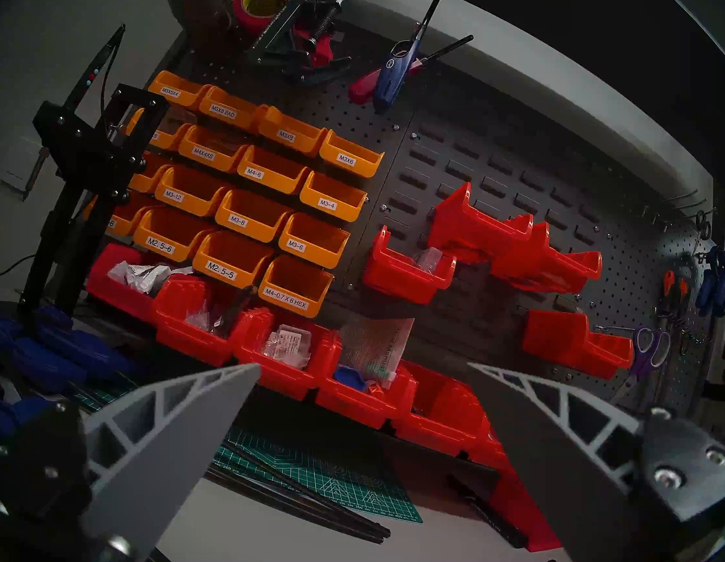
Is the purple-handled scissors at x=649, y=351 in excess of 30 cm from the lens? yep
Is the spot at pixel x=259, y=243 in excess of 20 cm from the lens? yep
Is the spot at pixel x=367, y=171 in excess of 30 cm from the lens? yep
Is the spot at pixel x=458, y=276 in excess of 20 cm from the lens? yep
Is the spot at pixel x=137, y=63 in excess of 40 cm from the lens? yep
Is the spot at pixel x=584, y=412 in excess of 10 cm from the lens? nope
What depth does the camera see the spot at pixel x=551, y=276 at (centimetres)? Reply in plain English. From the viewpoint of this photo, the spot at pixel x=551, y=276 is 42.9 cm away.
